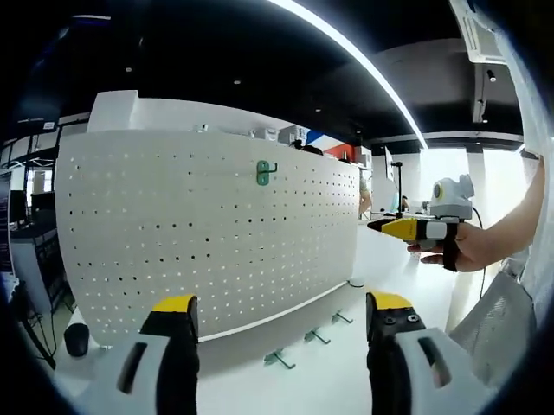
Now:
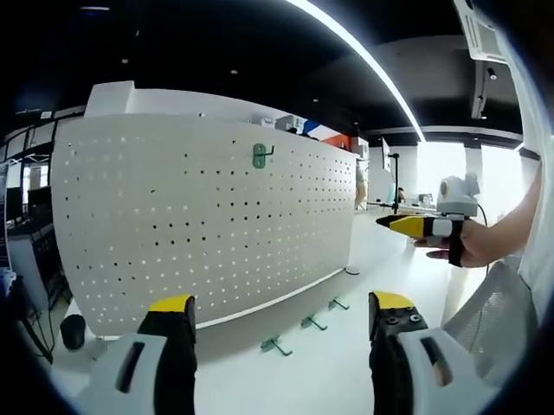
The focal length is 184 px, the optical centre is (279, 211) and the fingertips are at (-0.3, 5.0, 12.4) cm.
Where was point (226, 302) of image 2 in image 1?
[230, 316]
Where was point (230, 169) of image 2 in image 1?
[234, 186]
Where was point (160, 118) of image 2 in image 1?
[163, 135]
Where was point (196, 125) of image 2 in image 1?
[200, 142]
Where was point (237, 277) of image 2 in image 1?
[241, 292]
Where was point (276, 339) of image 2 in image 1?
[279, 353]
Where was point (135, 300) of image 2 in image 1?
[140, 313]
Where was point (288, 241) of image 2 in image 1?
[292, 257]
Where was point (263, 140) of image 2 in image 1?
[267, 156]
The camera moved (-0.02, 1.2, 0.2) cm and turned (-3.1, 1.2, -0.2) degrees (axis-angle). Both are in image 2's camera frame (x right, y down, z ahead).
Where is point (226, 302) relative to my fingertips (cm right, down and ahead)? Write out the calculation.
In image 1: (230, 316)
Lens distortion: too large to triangulate
Estimated depth ≈ 30.9 cm
Right of the camera ≈ -10.2 cm
Down from the camera ≈ 17.4 cm
Offset = (right, down, depth) − fingertips = (-10.2, 17.4, 30.9) − (-0.3, 5.0, 12.4) = (-9.9, 12.4, 18.5) cm
Between the fingers? no
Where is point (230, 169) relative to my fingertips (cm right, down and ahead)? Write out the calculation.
In image 1: (234, 186)
Lens distortion: small
Corrected for the turn = (234, 186) rotated by (3.1, -1.2, 0.2) degrees = (230, 175)
Shift in y = 175 − 169 = 6 px, too small to triangulate
Estimated depth ≈ 28.5 cm
Right of the camera ≈ -8.0 cm
Down from the camera ≈ -6.8 cm
Offset = (right, down, depth) − fingertips = (-8.0, -6.8, 28.5) − (-0.3, 5.0, 12.4) = (-7.7, -11.8, 16.1) cm
Between the fingers? no
